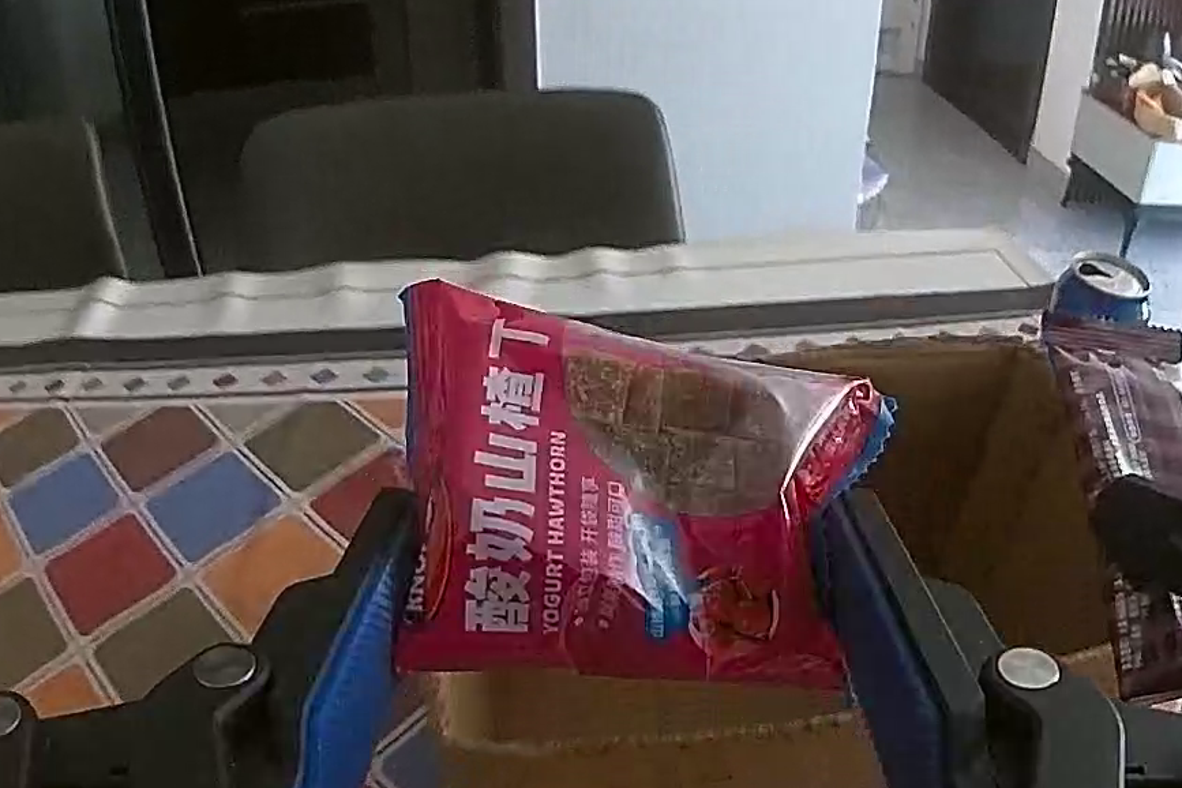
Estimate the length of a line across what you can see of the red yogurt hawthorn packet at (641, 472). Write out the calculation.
Actual size ≈ 4.7 cm
Opposite edges: (634, 676), (647, 342)
Size in the image = √((647 - 634)² + (676 - 342)²) = 334 px
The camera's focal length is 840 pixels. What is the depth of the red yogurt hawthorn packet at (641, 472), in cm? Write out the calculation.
Depth = focal length × actual size / size in the image = 840 × 4.7 / 334 = 11.8 cm
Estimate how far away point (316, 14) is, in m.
3.020
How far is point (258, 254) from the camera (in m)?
0.651
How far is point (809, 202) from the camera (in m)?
1.546
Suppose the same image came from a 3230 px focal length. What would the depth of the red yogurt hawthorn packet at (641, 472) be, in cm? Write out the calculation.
Depth = focal length × actual size / size in the image = 3230 × 4.7 / 334 = 45.5 cm
